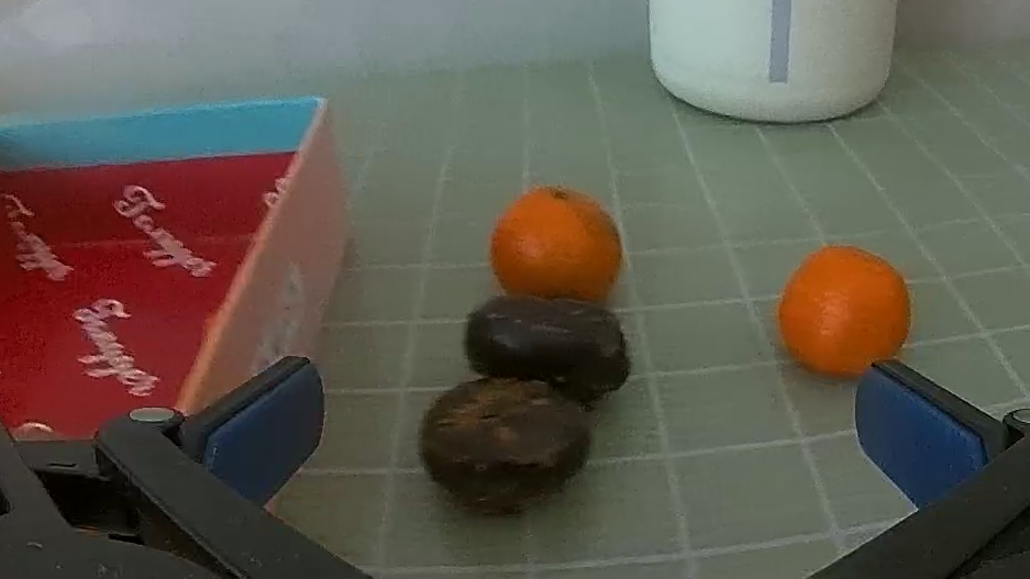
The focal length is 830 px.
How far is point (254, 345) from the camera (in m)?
0.187
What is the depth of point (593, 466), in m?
0.206
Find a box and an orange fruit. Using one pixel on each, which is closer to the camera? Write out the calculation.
Box: pixel (69, 274), depth ≈ 28.4 cm
Orange fruit: pixel (844, 303), depth ≈ 22.0 cm
Comparison: 22.0 < 28.4
Closer to the camera: orange fruit
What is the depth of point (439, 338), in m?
0.256
